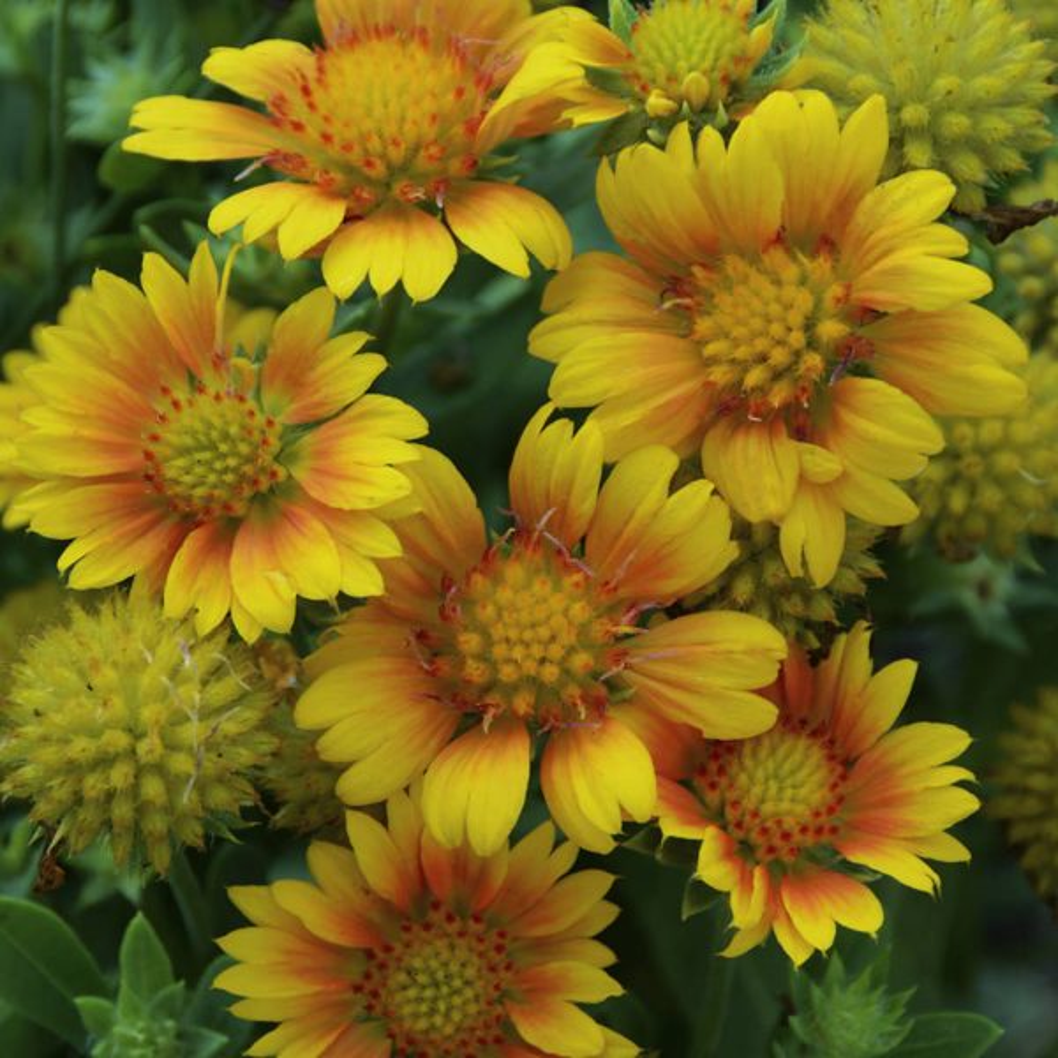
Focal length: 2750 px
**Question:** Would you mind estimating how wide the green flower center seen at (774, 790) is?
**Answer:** 0.8 in

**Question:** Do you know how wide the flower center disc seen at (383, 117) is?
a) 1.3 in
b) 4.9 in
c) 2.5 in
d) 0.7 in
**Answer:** a)

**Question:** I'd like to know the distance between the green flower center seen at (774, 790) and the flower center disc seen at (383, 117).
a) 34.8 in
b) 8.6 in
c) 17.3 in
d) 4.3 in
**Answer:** d)

